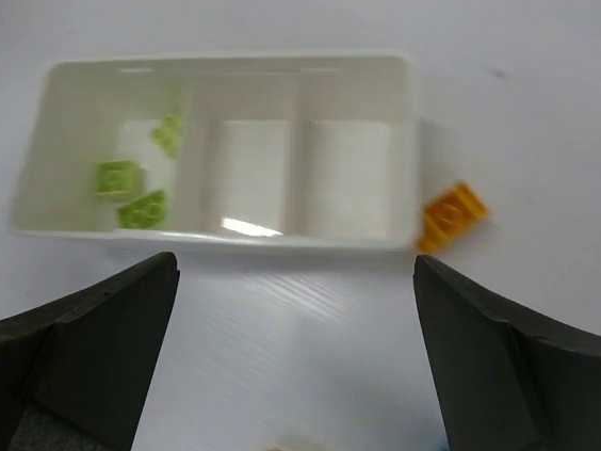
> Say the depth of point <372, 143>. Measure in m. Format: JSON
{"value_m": 0.366}
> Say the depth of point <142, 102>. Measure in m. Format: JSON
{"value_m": 0.374}
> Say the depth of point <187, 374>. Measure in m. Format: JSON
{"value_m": 0.347}
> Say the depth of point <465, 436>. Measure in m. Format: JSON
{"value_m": 0.101}
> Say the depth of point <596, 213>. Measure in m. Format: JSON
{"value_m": 0.330}
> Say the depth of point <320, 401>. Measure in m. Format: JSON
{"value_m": 0.328}
